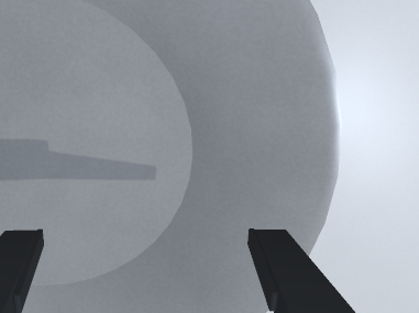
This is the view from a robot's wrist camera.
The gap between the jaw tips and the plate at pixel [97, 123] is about 0.031 metres.
